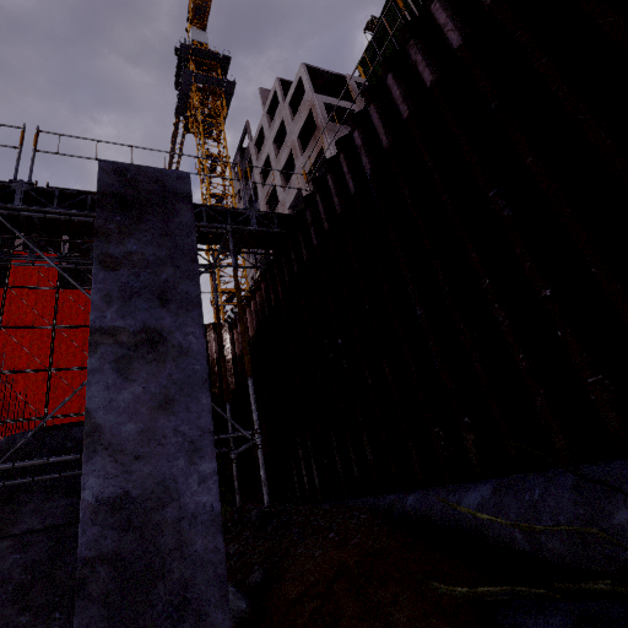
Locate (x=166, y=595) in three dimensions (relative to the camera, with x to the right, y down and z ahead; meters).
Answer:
(-0.63, 1.19, 1.72)

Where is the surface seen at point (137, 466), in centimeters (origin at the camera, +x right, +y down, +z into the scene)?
(-84, 72, 187)

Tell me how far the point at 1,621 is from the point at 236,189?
4535cm

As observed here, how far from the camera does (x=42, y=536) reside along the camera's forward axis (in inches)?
241

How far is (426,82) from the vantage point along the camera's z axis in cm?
491

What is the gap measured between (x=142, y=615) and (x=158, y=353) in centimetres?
114

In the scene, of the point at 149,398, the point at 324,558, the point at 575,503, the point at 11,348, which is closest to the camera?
the point at 149,398

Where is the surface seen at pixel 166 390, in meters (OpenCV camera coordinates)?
(-0.79, 0.40, 2.07)

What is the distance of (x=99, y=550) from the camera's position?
1.68m

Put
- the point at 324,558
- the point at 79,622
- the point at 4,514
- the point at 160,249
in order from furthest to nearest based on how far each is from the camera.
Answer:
the point at 4,514
the point at 324,558
the point at 160,249
the point at 79,622

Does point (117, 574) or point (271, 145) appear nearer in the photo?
point (117, 574)

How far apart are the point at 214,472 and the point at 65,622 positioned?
20.1 feet

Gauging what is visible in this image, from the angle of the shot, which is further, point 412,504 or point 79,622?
point 412,504

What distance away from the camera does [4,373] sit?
31.3 meters

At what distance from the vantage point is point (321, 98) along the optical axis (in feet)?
93.6

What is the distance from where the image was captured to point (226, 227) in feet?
24.6

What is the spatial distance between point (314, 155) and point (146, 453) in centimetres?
2900

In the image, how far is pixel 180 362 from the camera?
7.12 feet

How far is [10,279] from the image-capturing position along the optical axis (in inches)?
1357

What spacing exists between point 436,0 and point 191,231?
461 centimetres

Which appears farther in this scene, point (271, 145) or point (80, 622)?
point (271, 145)

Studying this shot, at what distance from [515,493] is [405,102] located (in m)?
4.79

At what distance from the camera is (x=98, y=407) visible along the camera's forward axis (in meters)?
1.91
